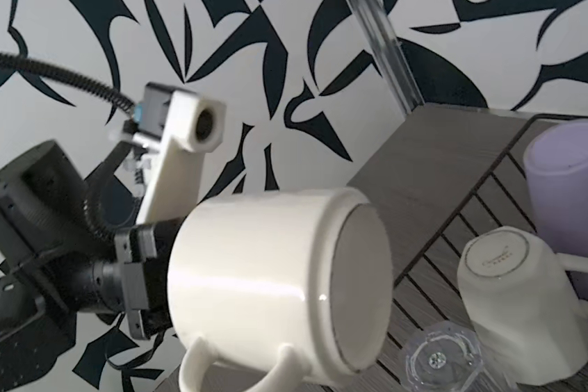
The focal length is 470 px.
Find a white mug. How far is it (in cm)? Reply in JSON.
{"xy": [281, 260], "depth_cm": 18.2}
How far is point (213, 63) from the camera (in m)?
0.676
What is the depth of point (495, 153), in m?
0.607
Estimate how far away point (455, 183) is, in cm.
62.0
